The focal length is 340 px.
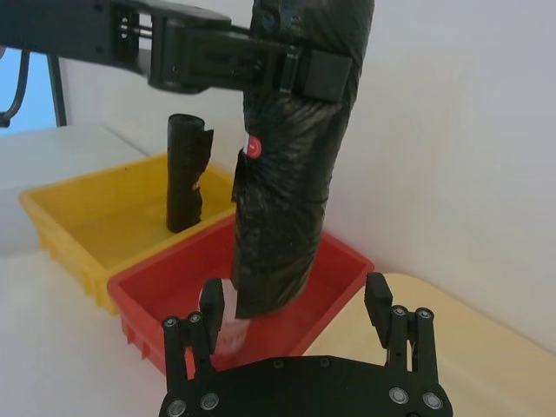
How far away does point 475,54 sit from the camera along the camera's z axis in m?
0.288

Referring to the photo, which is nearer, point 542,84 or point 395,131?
point 542,84

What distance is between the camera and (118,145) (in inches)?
25.53

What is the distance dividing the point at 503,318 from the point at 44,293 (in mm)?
493

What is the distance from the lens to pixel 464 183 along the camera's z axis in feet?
1.097

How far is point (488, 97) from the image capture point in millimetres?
294

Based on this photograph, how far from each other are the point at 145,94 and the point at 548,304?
643 millimetres

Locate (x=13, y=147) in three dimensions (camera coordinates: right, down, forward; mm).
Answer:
(-453, -106, 585)

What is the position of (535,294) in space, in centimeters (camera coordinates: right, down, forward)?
(25.3, 8.3, 33.0)

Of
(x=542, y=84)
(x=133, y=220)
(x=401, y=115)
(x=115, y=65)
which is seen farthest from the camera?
(x=133, y=220)

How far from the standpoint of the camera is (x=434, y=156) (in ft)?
1.128

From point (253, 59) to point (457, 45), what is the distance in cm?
25.1

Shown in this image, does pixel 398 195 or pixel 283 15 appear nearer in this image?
pixel 283 15

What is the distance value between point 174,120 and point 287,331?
279mm

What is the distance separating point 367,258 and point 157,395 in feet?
0.864

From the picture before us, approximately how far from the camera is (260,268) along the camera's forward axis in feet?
0.647

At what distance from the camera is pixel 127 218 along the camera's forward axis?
491mm

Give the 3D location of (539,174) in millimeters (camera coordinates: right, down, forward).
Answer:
(226, -30, 291)

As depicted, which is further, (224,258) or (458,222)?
(224,258)

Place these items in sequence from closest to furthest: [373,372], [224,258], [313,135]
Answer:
[373,372] < [313,135] < [224,258]

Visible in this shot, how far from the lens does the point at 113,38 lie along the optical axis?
0.412ft

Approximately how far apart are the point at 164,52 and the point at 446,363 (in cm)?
41.6

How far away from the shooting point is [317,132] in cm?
15.3
